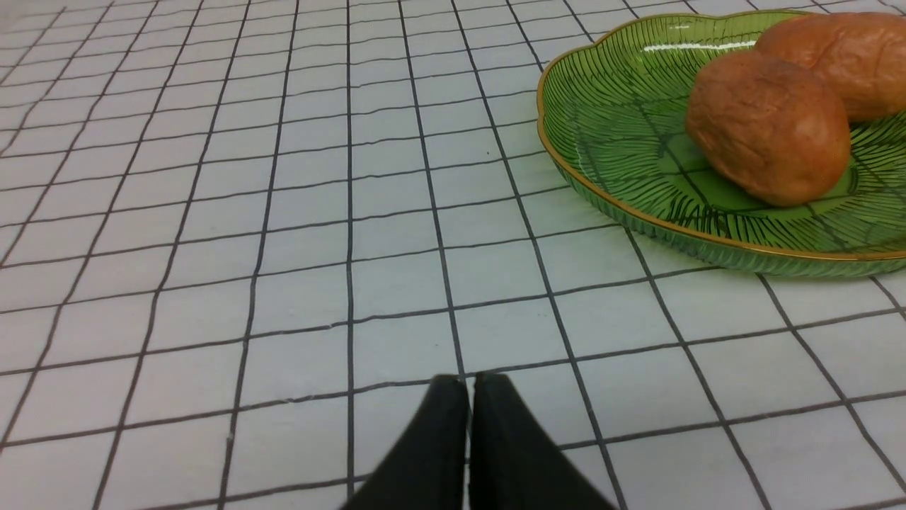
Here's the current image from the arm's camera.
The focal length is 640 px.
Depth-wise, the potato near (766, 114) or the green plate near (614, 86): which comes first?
potato
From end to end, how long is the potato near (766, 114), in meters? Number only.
0.084
